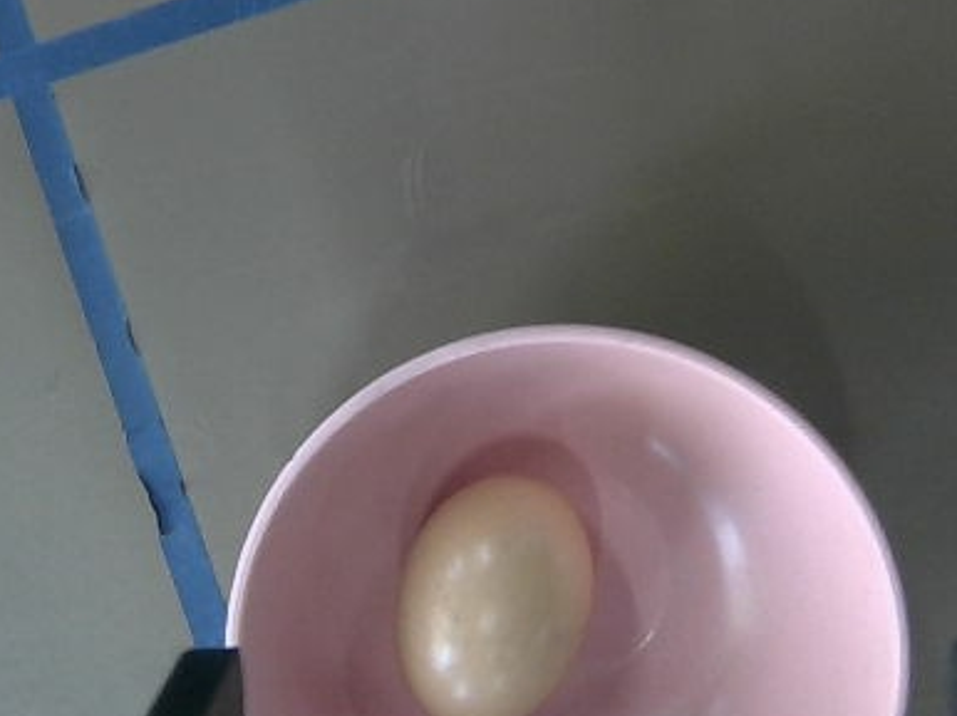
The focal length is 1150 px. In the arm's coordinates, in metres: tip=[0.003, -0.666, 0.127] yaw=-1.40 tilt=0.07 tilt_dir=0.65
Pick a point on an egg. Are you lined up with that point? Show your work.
Egg: at (499, 568)
Going straight down, the gripper lands at: (566, 487)
Gap right in the picture ~ -0.016 m
Gap up in the picture ~ -0.014 m
Picture right, in the arm's axes = (cos(yaw), sin(yaw)) = (cos(-1.40), sin(-1.40)) = (0.170, -0.985)
Picture up, in the arm's axes = (-sin(yaw), cos(yaw)) = (0.985, 0.170)
Move = gap right * picture right + gap up * picture up = -0.016 * (0.170, -0.985) + (-0.014) * (0.985, 0.170) = (-0.017, 0.013) m
Target = tip + move = (0.003, -0.666) + (-0.017, 0.013) = (-0.014, -0.653) m
Length of the move = sqrt((-0.017)**2 + 0.013**2) = 0.021 m
Lined up (within 0.02 m)? 0.021 >= 0.02, so no
